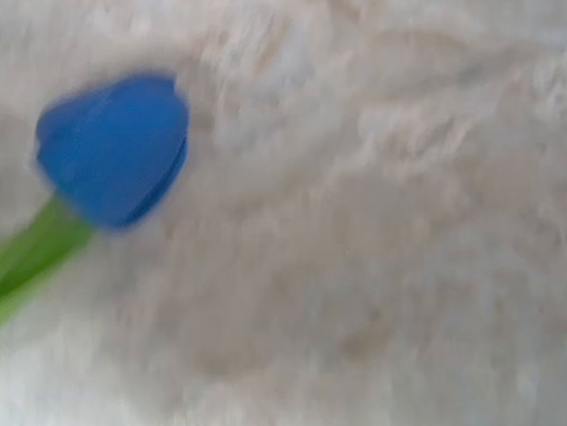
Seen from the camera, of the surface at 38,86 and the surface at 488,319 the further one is the surface at 488,319.
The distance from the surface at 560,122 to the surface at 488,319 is 64 millimetres.
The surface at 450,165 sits 187 millimetres from the camera.
